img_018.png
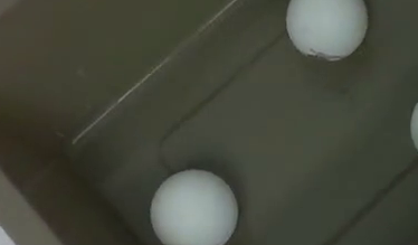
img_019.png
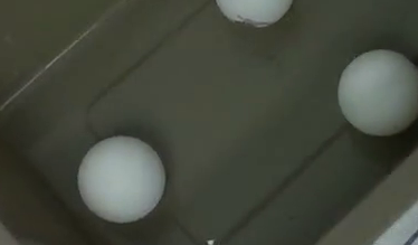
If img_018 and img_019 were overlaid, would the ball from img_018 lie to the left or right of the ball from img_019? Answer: right
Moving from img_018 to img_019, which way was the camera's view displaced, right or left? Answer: right
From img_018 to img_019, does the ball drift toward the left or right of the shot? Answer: left
